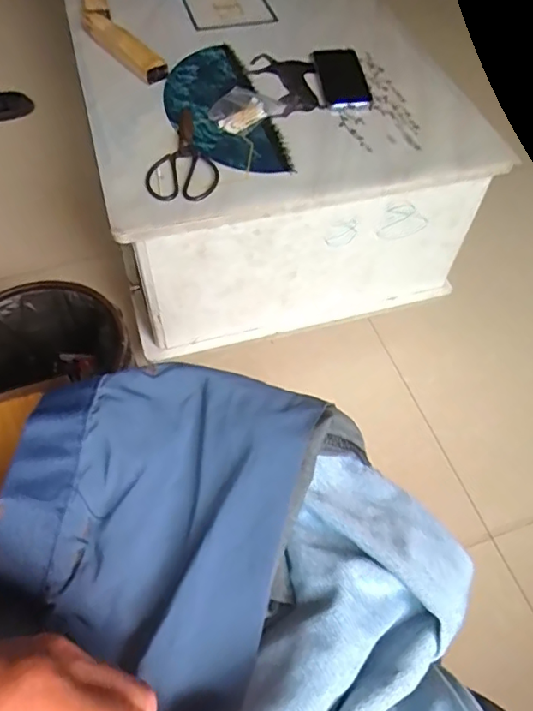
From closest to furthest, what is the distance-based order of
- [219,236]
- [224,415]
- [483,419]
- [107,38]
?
[224,415]
[219,236]
[107,38]
[483,419]

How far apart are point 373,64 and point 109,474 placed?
881 mm

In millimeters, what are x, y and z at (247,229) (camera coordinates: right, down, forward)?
(-28, -182, 782)

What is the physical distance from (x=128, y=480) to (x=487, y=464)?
83.4cm

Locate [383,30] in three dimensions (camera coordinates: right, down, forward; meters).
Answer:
(0.217, -0.605, 1.008)

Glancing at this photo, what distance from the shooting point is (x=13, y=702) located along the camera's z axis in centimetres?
20.7

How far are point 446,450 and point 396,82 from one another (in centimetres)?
65.5

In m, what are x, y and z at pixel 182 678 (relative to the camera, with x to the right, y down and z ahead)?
(-0.044, 0.168, 0.282)

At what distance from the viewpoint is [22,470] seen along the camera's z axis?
343mm

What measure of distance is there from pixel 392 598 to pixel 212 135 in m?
0.716

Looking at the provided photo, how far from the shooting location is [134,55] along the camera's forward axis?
0.903 metres

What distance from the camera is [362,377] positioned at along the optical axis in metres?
1.066

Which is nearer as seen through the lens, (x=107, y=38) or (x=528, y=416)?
(x=107, y=38)

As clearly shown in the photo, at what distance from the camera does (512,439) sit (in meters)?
1.021

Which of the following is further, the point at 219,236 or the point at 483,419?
the point at 483,419

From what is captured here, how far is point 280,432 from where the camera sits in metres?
0.322

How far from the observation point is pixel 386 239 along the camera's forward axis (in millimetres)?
900

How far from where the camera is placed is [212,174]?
76.4 cm

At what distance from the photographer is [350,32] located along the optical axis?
990mm

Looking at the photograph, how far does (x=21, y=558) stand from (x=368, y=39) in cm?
101.1

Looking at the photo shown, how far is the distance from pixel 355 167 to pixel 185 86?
0.323m

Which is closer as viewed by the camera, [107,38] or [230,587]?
[230,587]

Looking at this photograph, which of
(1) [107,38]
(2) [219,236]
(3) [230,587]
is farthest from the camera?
(1) [107,38]
